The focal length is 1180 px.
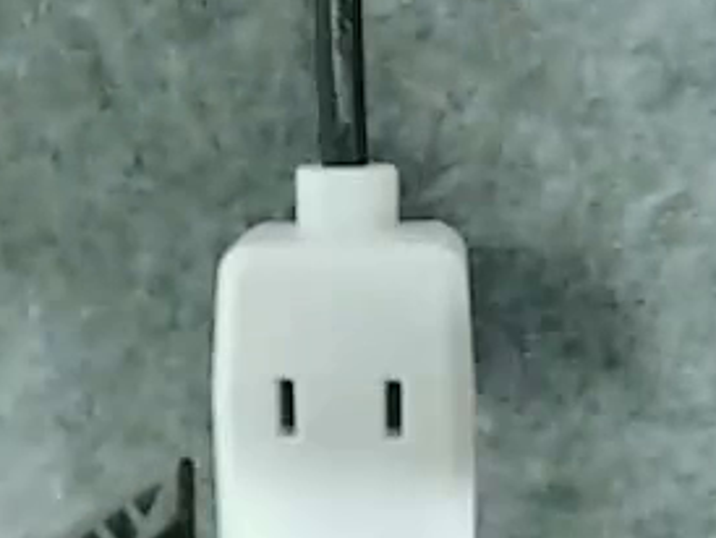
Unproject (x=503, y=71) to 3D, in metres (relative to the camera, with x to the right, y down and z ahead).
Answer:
(0.017, -0.023, 0.140)

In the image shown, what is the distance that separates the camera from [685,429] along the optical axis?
145 millimetres

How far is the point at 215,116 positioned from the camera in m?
0.15

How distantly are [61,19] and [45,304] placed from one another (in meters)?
0.04

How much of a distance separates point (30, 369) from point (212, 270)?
2.9cm

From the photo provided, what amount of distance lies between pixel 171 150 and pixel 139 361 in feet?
0.09

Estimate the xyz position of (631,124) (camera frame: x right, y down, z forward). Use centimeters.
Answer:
(3.2, -1.7, 13.9)

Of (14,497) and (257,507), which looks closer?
(257,507)

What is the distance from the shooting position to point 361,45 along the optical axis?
0.14m

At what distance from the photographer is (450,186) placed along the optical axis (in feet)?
0.47

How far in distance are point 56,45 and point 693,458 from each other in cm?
9.4

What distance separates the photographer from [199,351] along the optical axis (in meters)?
0.15

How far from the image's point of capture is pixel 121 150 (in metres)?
0.15

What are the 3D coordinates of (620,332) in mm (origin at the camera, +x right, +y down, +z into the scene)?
(32, 8, 144)

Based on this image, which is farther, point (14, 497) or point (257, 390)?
point (14, 497)

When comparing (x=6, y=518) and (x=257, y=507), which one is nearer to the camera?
(x=257, y=507)

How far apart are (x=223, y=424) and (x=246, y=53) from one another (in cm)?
4.5

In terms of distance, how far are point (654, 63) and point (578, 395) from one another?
0.04 meters

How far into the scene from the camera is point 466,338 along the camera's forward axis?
129 millimetres

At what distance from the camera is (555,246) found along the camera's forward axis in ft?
0.47

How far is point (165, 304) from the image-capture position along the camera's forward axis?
15.1 centimetres
